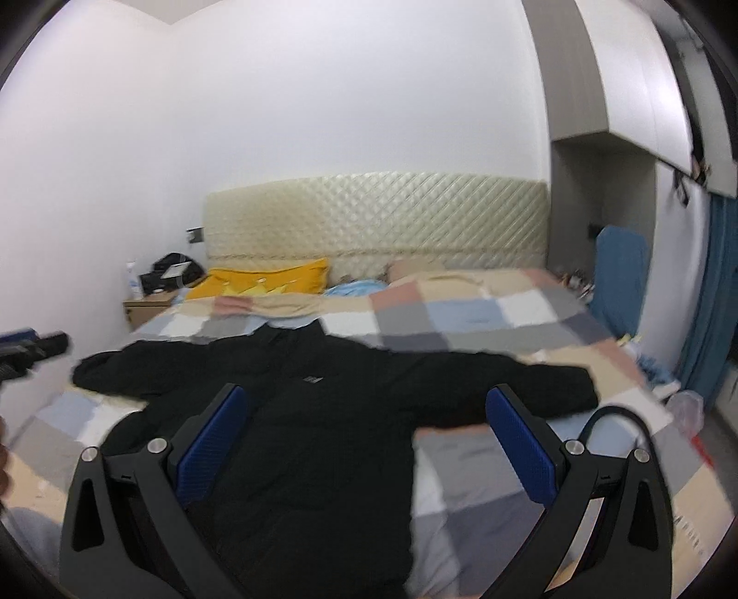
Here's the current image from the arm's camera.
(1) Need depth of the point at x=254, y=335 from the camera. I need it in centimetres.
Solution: 73.7cm.
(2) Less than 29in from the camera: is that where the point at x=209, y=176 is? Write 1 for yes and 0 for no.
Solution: 0
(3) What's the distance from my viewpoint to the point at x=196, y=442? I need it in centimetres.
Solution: 6.9cm.
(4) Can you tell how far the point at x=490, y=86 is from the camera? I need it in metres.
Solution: 1.009m.
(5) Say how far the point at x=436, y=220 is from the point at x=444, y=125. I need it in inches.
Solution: 19.1in.
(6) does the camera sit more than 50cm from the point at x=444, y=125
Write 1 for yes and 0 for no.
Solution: 1
